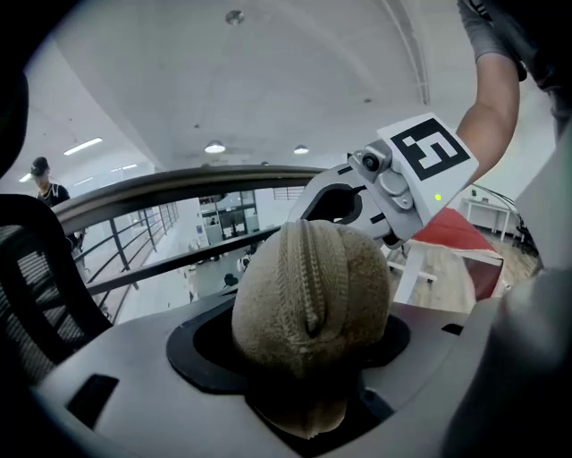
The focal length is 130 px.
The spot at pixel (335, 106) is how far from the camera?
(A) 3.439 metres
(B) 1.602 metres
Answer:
A
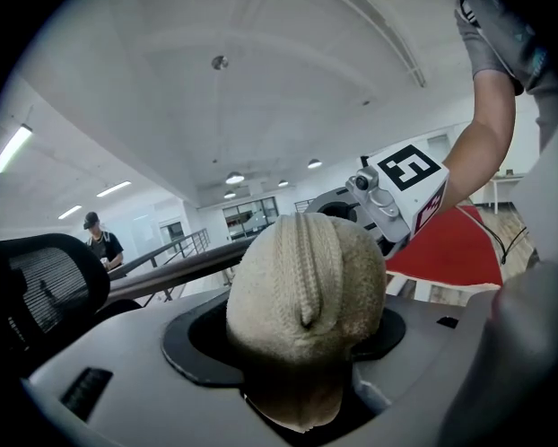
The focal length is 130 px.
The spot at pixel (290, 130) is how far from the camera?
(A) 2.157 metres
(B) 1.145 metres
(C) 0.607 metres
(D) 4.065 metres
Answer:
D
